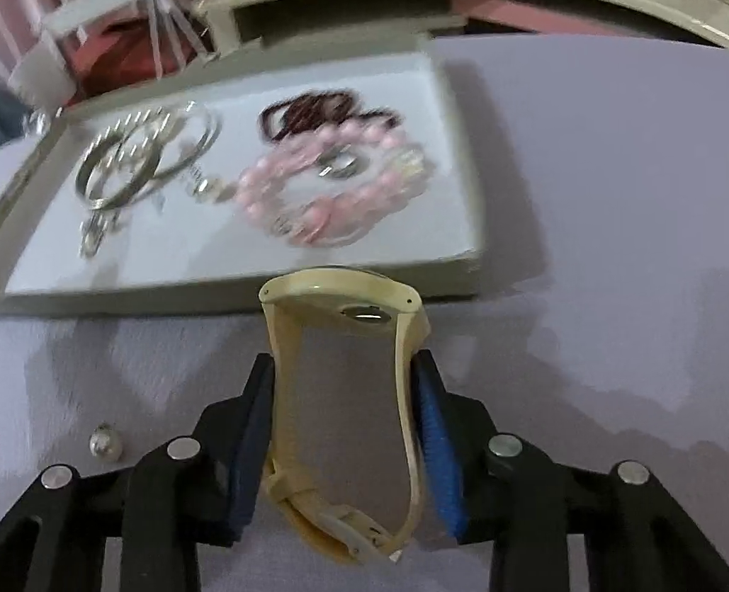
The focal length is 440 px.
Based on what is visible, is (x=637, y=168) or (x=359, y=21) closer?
(x=637, y=168)

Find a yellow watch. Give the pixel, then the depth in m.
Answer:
[317, 291], 0.115 m

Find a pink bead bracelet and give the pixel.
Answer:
[338,199]

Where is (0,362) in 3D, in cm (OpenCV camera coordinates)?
(-19.7, 4.2, 17.6)

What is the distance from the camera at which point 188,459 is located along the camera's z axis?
7.5cm

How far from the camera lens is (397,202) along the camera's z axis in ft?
0.645

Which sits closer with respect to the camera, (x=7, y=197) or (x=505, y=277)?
(x=505, y=277)

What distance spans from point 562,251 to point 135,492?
171 millimetres

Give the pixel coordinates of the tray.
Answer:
[217, 291]

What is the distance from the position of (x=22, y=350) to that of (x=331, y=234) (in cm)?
17.6

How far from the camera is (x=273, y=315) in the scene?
120 millimetres

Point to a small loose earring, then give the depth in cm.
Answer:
(104, 443), 14.2 cm

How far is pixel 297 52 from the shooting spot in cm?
25.8

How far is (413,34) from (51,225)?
0.272 meters

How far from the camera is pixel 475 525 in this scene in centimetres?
6.8

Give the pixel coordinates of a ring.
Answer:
(338,163)

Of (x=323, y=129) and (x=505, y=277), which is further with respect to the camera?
(x=323, y=129)

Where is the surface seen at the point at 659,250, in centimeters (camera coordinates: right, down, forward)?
(13.2, -1.7, 16.2)

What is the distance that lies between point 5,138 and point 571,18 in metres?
1.270

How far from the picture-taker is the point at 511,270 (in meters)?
0.168

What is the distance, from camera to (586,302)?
0.508ft

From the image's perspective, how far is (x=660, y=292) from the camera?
15.1cm
